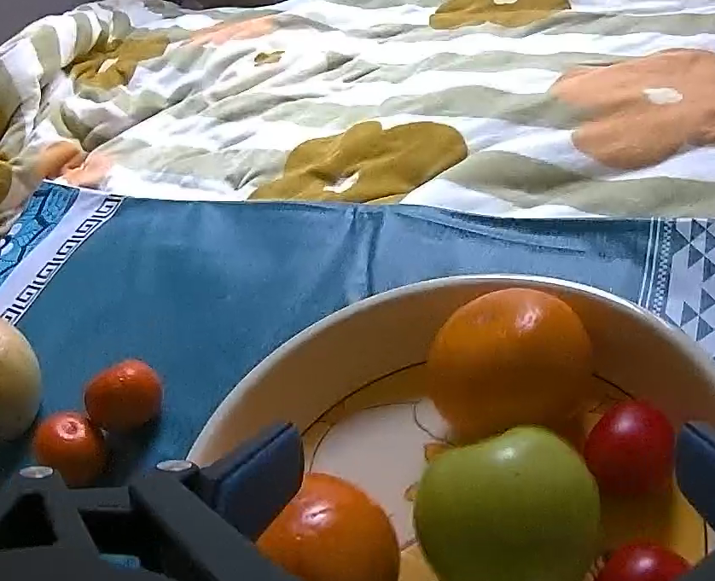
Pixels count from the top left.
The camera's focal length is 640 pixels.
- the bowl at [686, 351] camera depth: 194 mm
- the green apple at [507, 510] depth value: 158 mm
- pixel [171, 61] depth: 1239 mm
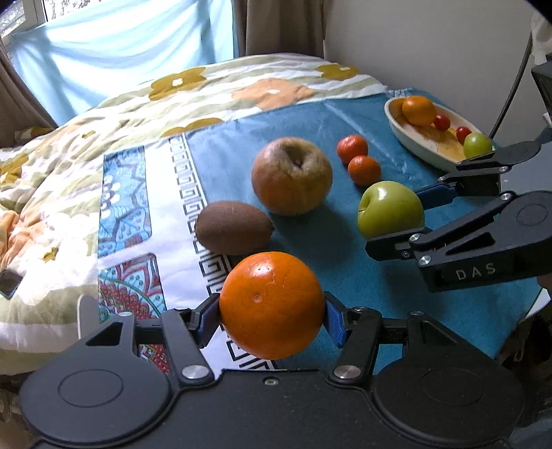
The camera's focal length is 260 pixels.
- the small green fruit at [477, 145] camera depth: 260 mm
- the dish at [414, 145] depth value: 280 mm
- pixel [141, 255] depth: 224 mm
